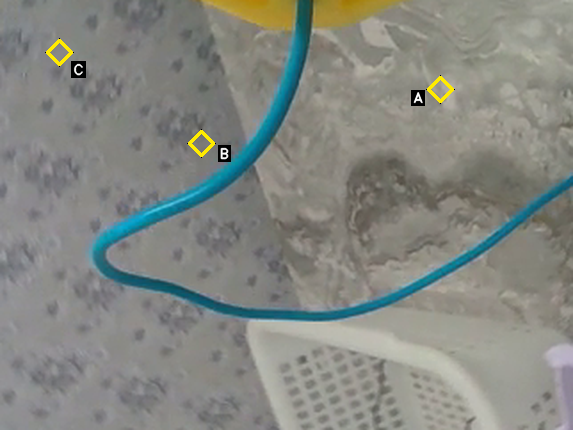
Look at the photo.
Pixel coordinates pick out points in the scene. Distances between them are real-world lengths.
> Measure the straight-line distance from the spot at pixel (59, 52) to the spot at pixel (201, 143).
156mm.
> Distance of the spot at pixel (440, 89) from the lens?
408mm.
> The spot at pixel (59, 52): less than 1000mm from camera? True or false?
True.
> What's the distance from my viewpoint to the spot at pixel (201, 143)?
709mm.
